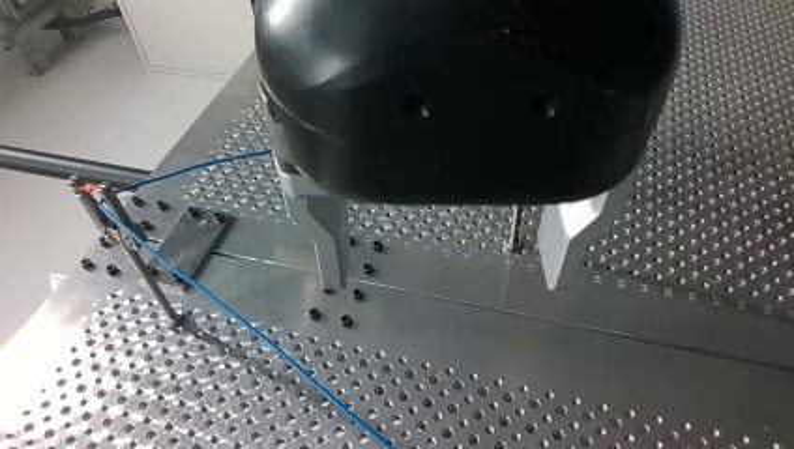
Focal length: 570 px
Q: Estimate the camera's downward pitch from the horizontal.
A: 47°
